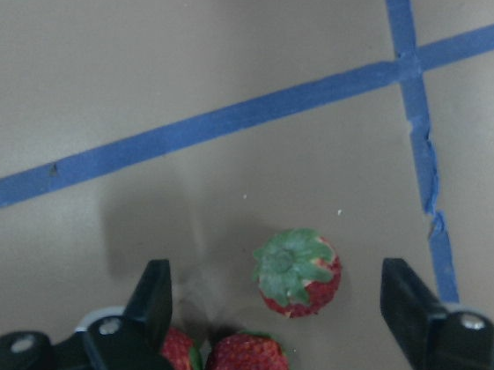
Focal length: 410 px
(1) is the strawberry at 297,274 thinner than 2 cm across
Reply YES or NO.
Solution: NO
